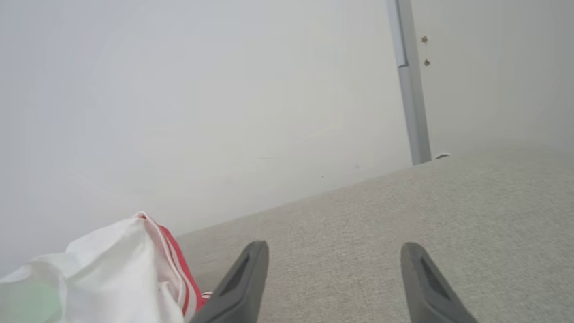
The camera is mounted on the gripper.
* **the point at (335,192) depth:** 42.8 cm.
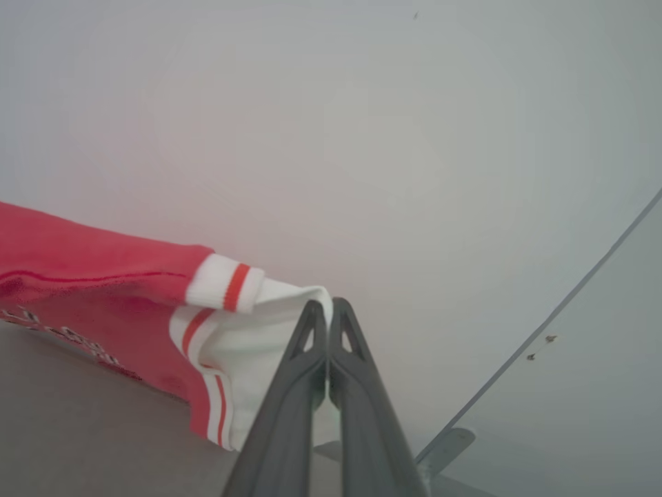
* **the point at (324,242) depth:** 36.2 cm.
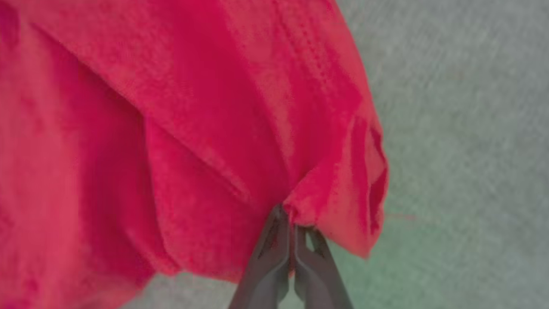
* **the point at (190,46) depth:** 11.4 cm.
